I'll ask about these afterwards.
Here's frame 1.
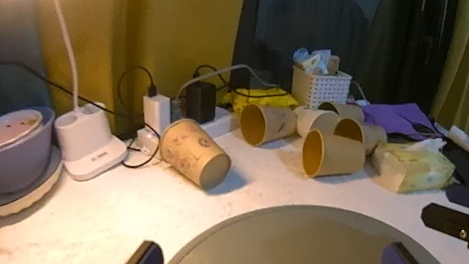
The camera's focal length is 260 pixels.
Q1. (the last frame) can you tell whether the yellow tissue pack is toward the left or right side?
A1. right

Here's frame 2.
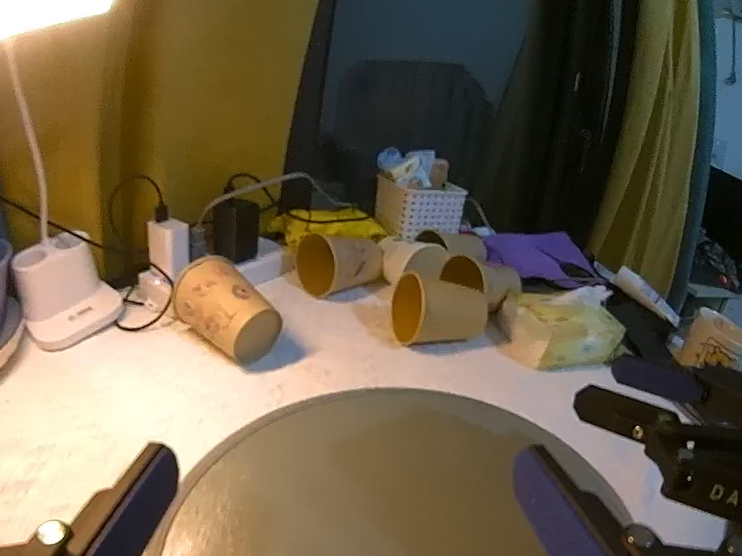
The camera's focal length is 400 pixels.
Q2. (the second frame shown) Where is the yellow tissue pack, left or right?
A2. right

